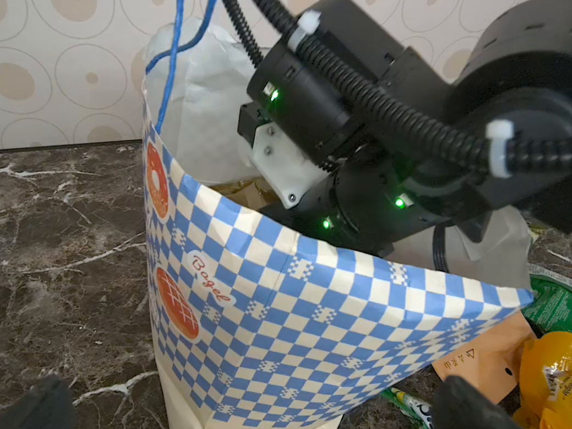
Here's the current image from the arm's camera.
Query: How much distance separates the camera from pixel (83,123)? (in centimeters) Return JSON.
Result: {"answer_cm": 58.8}
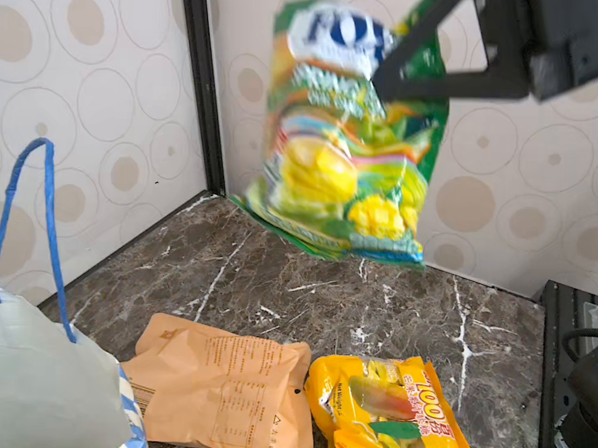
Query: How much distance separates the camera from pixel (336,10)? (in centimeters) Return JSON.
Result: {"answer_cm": 23.9}
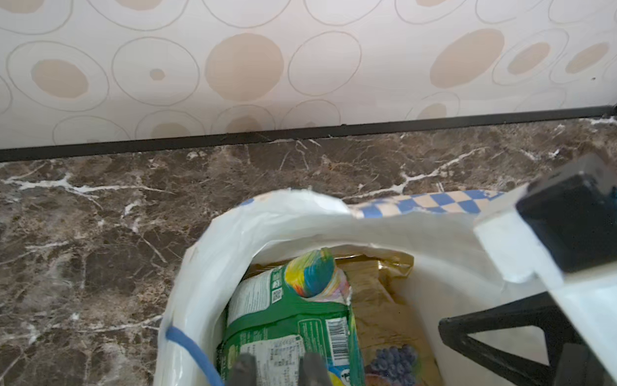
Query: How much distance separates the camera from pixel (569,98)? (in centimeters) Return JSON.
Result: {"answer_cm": 67.2}
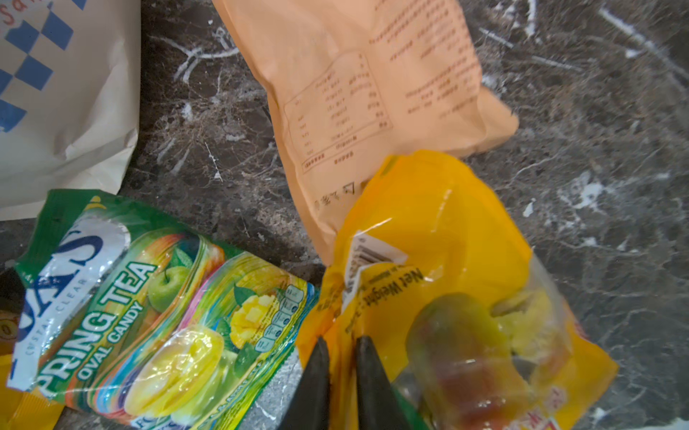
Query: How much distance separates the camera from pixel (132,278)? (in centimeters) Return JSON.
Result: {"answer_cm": 12.5}
